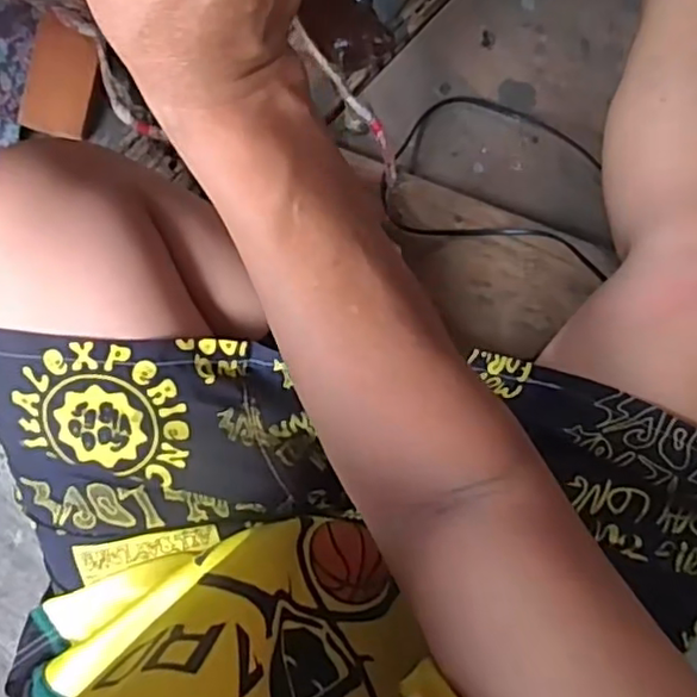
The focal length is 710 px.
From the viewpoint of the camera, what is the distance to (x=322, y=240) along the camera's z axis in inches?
11.02

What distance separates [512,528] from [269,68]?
20.5 centimetres

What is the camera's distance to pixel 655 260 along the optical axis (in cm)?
45.5

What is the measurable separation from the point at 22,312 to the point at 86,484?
0.361 feet

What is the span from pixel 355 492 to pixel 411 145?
374mm

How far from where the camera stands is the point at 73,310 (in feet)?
1.35

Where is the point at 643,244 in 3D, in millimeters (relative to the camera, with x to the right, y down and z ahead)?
(198, -70, 467)

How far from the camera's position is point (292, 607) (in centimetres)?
36.3

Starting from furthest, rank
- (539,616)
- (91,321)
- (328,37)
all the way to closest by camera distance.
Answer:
(328,37)
(91,321)
(539,616)

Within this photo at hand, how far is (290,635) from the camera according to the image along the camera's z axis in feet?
1.17

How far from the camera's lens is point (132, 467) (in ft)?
1.44

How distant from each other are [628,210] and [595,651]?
1.079 ft

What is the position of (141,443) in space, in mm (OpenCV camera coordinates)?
(-124, 56, 435)

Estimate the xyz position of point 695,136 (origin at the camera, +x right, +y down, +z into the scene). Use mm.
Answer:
(236, -145, 470)

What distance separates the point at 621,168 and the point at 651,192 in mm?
41

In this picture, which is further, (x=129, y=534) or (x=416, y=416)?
(x=129, y=534)

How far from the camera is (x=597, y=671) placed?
256 mm

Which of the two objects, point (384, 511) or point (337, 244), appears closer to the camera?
point (337, 244)

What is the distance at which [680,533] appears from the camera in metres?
0.42

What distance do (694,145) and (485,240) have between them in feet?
0.64

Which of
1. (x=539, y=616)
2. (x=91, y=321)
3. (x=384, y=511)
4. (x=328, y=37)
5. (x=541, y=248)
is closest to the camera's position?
(x=539, y=616)

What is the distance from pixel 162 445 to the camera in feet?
1.44

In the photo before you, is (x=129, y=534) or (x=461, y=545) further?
(x=129, y=534)
